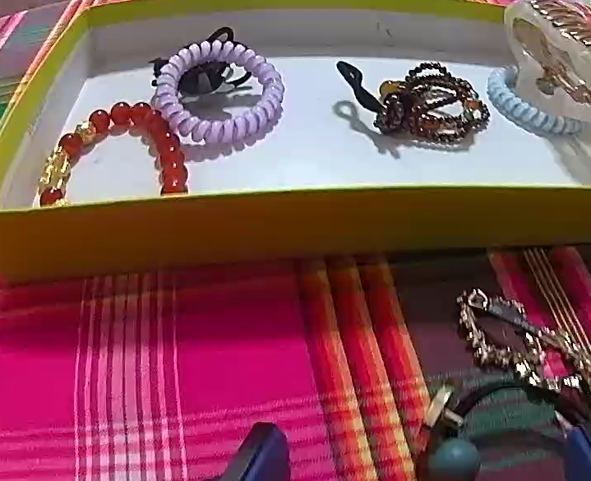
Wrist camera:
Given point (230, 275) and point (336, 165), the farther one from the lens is point (336, 165).
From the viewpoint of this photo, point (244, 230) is 15.1 centimetres away.
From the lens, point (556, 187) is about 14.6 centimetres away.
